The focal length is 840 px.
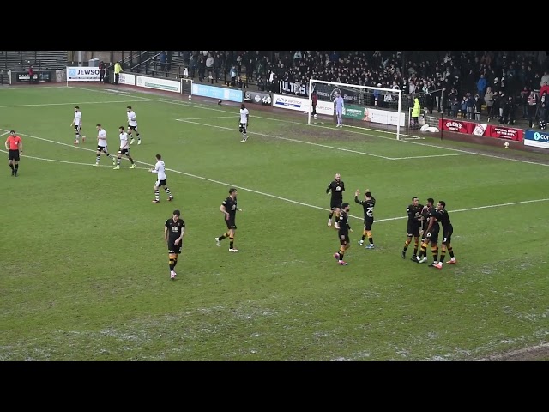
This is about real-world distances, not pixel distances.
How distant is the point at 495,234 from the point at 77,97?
48.8m

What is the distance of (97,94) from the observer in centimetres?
7306

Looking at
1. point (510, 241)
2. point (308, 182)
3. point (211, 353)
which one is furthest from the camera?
point (308, 182)

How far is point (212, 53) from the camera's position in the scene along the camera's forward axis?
78.6 metres

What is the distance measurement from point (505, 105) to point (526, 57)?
259 inches

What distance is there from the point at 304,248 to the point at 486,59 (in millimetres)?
39384

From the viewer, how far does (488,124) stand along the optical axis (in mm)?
55625

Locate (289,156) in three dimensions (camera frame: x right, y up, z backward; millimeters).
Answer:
(809, 2658, -45219)

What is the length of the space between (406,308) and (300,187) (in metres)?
15.8

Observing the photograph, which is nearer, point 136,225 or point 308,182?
point 136,225

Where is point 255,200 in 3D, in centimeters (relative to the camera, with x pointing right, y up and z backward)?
(-80, 23, -3469)

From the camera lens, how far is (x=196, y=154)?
149ft

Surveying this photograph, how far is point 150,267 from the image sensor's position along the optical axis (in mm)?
25266

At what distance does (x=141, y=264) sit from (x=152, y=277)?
133 cm

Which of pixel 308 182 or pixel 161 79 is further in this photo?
pixel 161 79

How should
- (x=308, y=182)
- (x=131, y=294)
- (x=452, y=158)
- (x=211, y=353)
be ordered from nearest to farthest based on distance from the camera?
(x=211, y=353), (x=131, y=294), (x=308, y=182), (x=452, y=158)

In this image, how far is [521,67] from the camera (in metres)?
60.5

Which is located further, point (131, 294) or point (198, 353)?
point (131, 294)

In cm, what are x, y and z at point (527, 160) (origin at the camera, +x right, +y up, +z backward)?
(1388, 247, -4594)

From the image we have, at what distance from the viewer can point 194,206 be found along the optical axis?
33.4 metres

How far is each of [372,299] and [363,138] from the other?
99.1 ft

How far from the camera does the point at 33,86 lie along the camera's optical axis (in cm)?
7975

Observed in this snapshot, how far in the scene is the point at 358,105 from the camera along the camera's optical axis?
2345 inches
